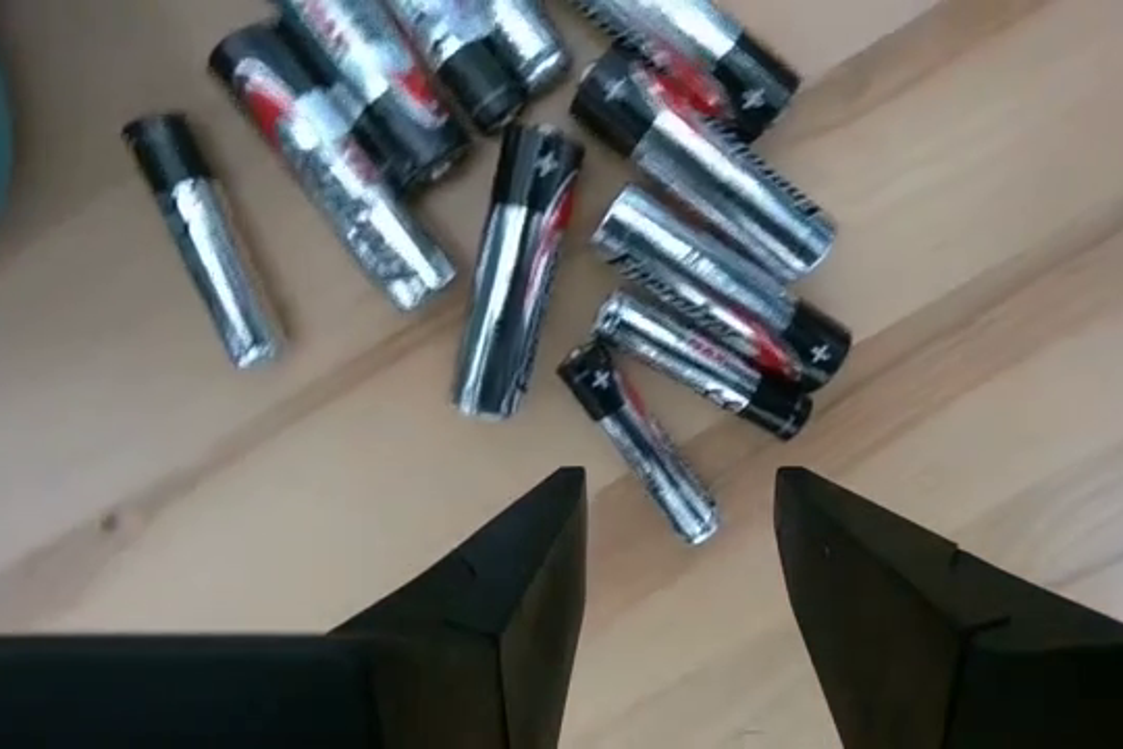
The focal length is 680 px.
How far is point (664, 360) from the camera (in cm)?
12.3
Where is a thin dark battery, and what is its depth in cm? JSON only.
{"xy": [350, 38], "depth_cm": 10.4}
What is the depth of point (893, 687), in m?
0.07
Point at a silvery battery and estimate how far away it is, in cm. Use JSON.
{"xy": [285, 102], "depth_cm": 10.6}
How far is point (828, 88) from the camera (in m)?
0.12
